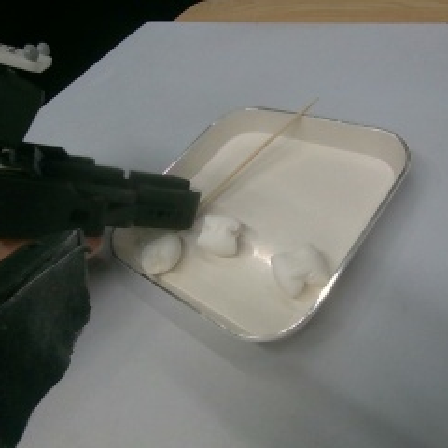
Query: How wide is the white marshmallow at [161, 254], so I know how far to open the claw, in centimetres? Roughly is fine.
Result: About 3 cm.
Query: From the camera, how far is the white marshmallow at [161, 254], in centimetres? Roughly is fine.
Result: About 25 cm.
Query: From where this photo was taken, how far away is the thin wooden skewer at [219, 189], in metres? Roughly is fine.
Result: About 0.28 m.
